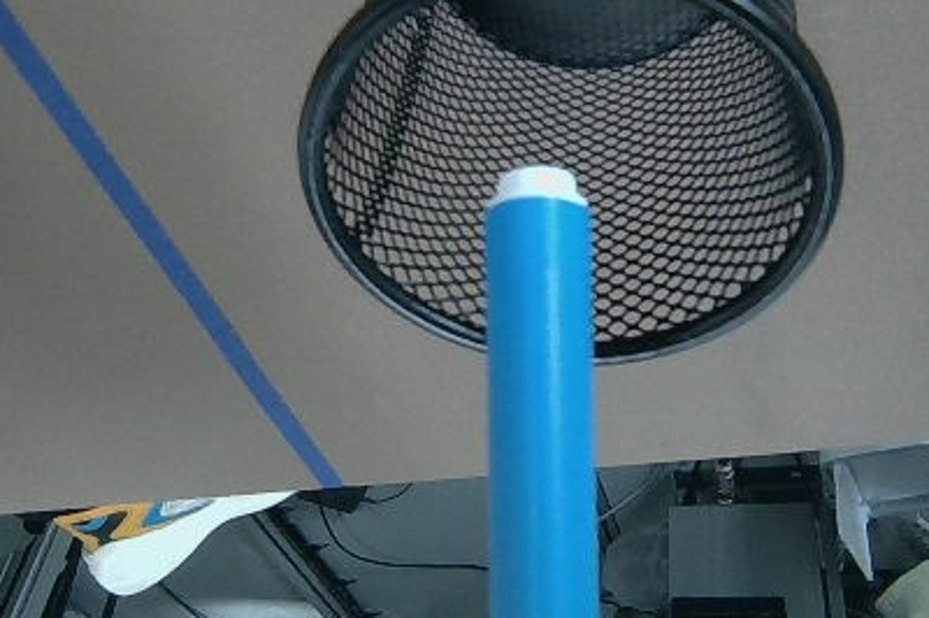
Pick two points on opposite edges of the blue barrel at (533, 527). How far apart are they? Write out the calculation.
Real size ≈ 1.3 cm
Edges: (491, 528), (593, 526)
Size in pixels = √((593 − 491)² + (528 − 526)²) = 102 px
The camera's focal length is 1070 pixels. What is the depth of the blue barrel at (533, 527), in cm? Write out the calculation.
Depth = focal length × real size ÷ size in pixels = 1070 × 1.3 ÷ 102 = 13.6 cm
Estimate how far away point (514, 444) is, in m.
0.13
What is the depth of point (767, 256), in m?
0.19
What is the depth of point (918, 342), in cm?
33.9
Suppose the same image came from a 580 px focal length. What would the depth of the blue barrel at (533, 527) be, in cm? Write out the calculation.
Depth = focal length × real size ÷ size in pixels = 580 × 1.3 ÷ 102 = 7.4 cm
